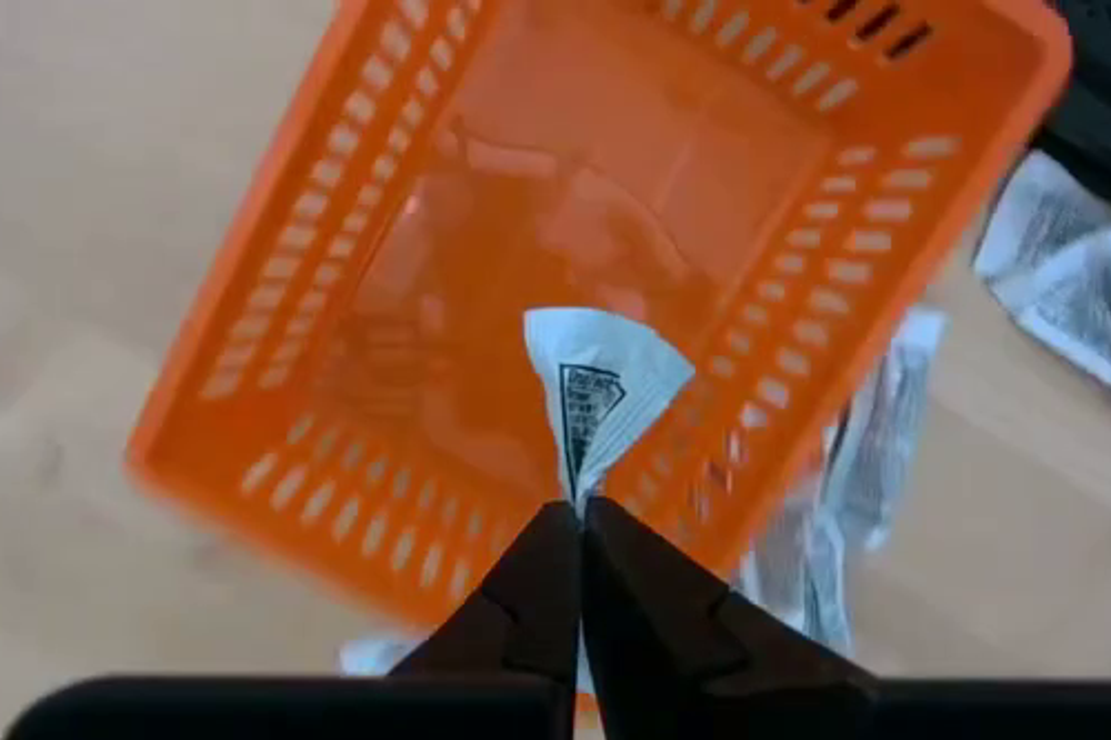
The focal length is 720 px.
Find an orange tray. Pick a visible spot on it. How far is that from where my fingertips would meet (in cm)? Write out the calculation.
Where the fingertips would meet: pixel (571, 526), depth: about 10.9 cm
Orange tray: pixel (454, 290), depth: about 17.9 cm
Forward = object depth - fingertip depth = 17.9 - 10.9 = 7.0 cm
Right of the fingertips: about -2.2 cm
Down from the fingertips: about -4.7 cm
Total distance = sqrt(forward^2 + right^2 + down^2) = sqrt(7.0^2 + (-2.2)^2 + (-4.7)^2) = 8.7 cm
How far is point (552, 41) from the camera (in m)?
0.167
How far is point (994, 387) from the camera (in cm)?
18.3
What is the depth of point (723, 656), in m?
0.061
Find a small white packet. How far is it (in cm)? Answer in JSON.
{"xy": [601, 401], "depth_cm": 11.9}
